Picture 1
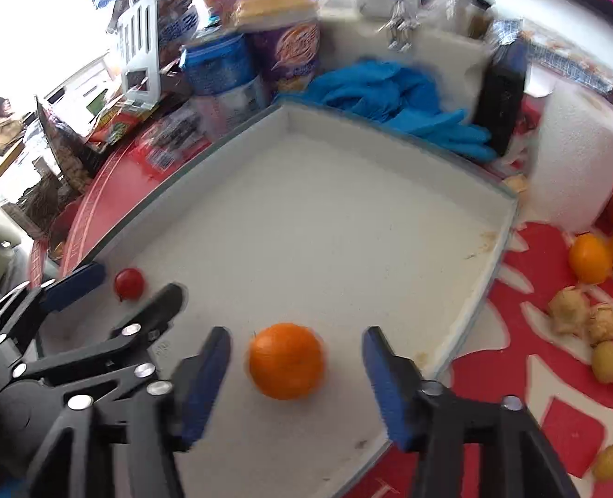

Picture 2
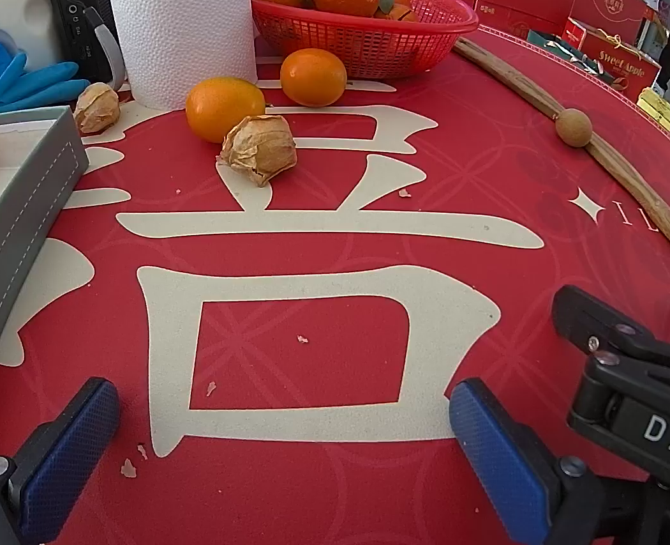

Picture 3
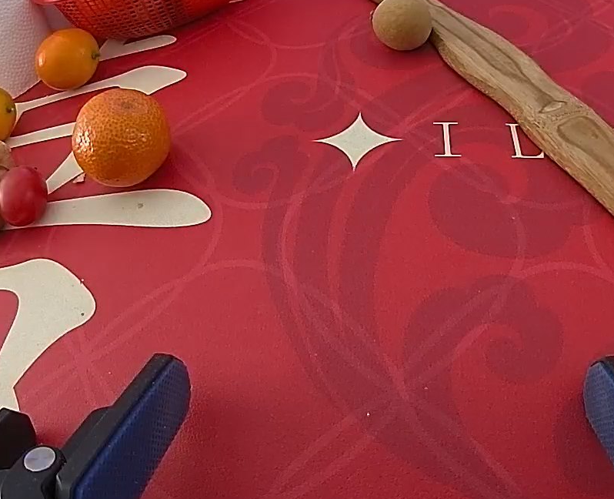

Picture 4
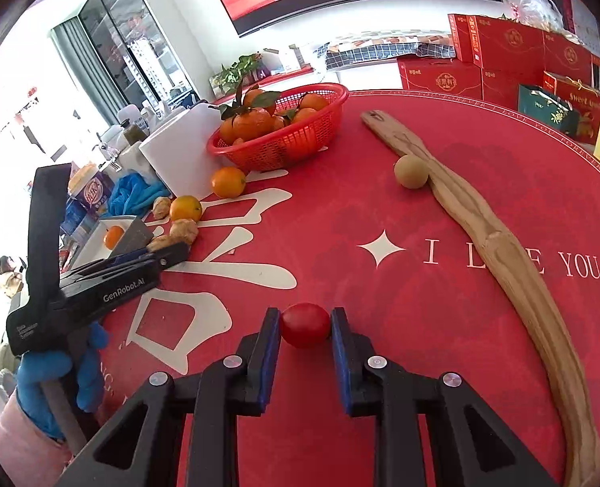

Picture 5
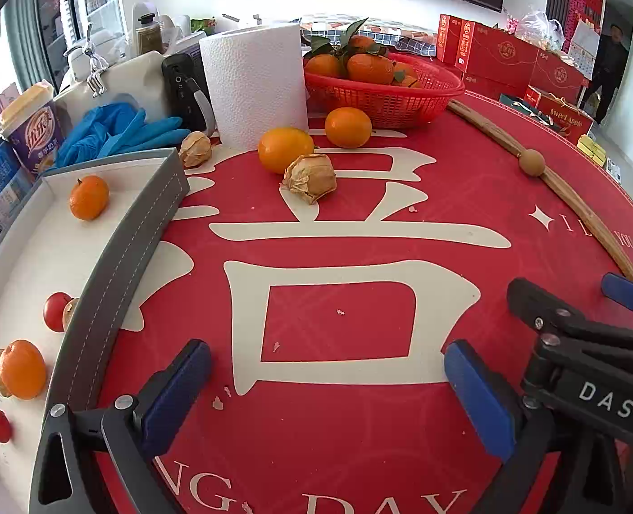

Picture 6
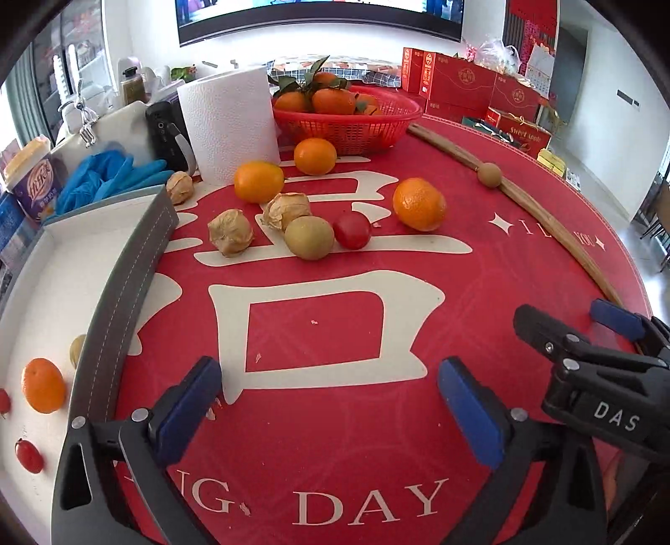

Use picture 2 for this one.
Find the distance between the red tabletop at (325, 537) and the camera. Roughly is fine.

9 cm from the camera.

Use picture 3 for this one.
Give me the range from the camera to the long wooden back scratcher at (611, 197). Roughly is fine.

I'd estimate 12 cm.

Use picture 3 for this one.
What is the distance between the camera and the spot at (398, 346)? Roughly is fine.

Looks like 12 cm.

